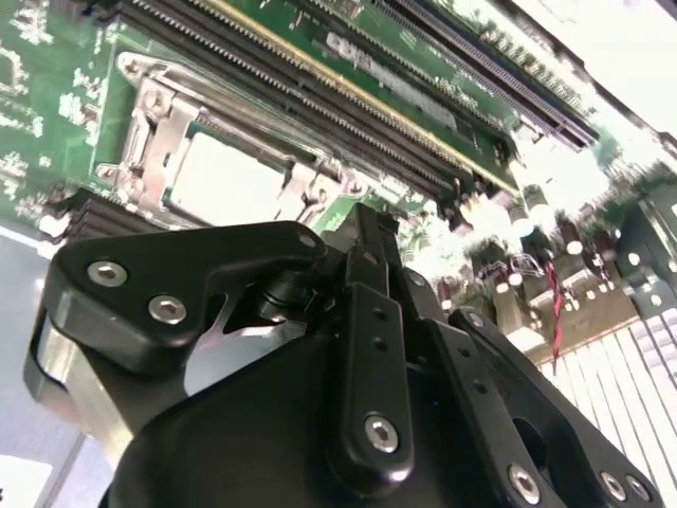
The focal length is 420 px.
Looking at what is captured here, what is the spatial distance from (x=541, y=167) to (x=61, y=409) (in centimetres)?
16.7

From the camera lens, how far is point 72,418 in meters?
0.078

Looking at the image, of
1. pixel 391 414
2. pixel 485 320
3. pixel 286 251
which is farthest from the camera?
pixel 485 320

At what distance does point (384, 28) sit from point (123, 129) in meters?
0.109

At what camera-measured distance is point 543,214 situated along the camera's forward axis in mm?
167

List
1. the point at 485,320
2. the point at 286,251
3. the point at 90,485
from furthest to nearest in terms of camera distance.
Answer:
1. the point at 90,485
2. the point at 485,320
3. the point at 286,251

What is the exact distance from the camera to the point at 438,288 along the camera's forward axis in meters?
0.216

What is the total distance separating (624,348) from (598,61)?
0.143m

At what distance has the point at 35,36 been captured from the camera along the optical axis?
0.467 feet

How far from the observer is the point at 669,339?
154 mm

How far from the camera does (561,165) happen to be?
0.159 m

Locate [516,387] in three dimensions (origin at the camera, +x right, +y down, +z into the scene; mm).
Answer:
(43, 33, 100)

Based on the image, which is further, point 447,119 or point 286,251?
point 447,119

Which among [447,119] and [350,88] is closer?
[350,88]

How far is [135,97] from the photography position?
0.501 feet

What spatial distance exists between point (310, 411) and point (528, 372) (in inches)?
2.41

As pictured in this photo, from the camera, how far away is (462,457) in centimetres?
7.1

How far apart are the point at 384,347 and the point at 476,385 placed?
0.067 ft

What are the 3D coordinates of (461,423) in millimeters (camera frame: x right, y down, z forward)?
(22, 31, 74)

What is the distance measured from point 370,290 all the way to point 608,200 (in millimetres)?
127

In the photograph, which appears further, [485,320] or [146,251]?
[485,320]

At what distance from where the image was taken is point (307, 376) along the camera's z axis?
3.03 inches

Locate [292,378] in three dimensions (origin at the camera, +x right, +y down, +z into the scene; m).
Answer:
(-0.008, 0.023, 0.075)
